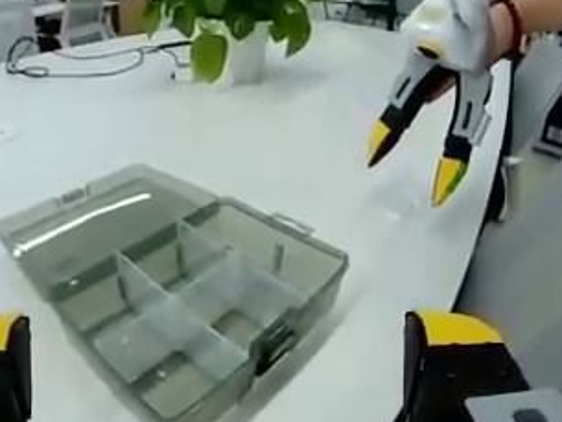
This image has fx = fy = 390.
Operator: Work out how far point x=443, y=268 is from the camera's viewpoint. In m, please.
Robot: 0.323 m
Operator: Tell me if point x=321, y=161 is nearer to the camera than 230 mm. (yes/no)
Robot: no
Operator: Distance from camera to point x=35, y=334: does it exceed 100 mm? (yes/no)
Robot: yes
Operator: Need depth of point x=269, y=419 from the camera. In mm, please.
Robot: 202 mm
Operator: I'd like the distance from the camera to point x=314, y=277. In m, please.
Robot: 0.277 m
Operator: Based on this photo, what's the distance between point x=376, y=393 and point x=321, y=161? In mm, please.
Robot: 307 mm
